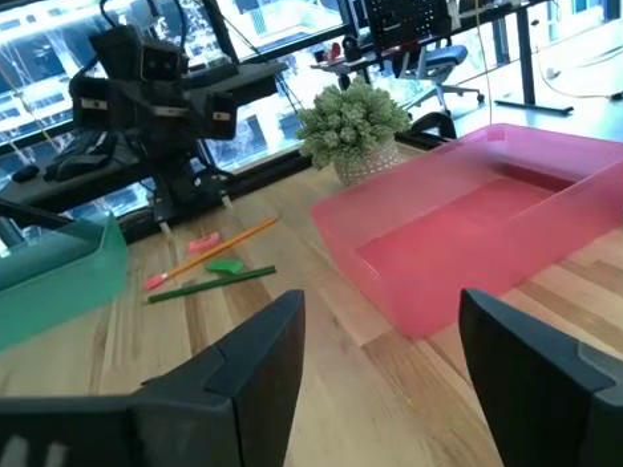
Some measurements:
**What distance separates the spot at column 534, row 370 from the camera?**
7.0 cm

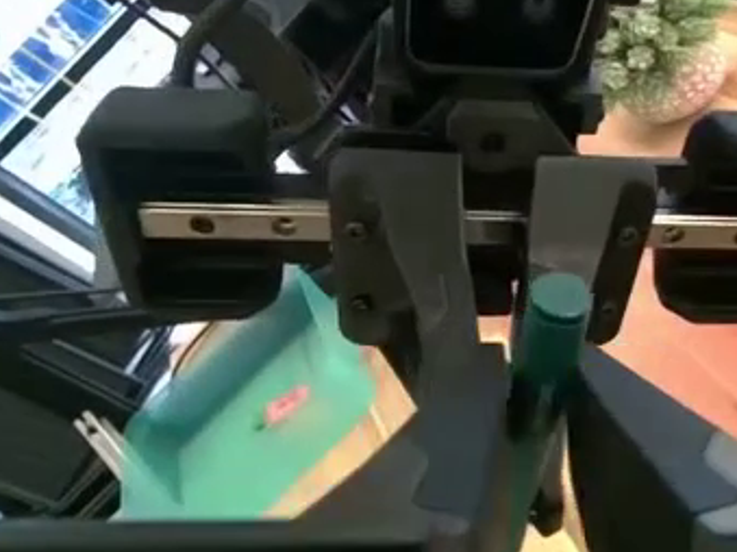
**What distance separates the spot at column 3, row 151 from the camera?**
332.0 cm

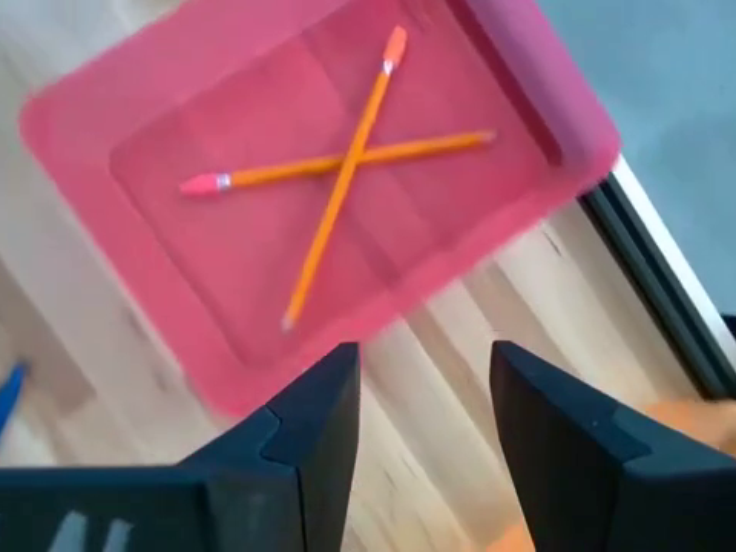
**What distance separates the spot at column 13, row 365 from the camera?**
29.6 cm

